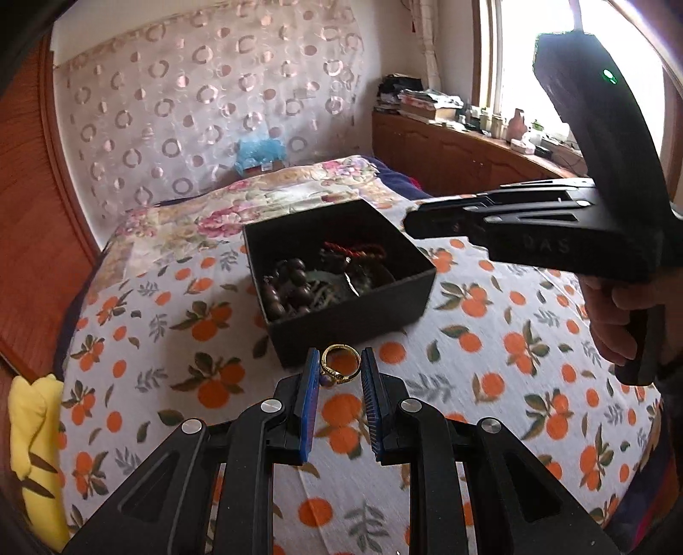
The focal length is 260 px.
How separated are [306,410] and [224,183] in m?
2.08

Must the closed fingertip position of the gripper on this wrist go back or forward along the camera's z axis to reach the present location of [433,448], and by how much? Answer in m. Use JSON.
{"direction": "back", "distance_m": 0.075}

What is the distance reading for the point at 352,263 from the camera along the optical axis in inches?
9.23

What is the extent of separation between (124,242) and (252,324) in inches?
42.43

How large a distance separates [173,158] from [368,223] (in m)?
1.91

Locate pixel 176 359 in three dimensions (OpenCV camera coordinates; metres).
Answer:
(-0.145, 0.060, 0.193)

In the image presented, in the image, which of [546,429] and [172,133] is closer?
[546,429]

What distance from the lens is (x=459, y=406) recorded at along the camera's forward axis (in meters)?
0.16

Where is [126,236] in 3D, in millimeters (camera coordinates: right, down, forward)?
(-955, -244, 865)

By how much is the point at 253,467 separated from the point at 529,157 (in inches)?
57.83

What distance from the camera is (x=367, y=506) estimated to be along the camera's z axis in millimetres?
119

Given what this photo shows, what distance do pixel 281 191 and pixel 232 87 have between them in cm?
109.0

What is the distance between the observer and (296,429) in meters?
0.07

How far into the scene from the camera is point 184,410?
16.1cm

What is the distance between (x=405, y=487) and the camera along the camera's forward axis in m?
0.13

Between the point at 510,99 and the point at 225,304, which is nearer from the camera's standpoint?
the point at 225,304

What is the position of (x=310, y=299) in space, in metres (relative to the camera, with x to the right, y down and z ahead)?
(-0.025, 0.007, 0.212)

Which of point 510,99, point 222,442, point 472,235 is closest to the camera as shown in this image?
point 222,442

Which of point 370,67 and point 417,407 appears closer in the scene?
point 417,407

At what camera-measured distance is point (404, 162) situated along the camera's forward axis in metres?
1.78

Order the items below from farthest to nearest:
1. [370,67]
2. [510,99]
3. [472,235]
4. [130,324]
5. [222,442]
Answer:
[370,67] > [510,99] > [130,324] > [472,235] > [222,442]

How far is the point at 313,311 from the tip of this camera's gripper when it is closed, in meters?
0.04

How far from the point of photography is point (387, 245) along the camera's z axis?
241 mm

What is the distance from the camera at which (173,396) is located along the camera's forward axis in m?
0.17

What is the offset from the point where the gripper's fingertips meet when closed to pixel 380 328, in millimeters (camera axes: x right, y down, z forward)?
(31, -5, 73)

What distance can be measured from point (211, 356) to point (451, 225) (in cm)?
20.4

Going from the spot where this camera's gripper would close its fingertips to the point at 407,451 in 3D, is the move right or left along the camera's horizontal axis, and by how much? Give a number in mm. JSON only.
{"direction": "right", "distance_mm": 19}
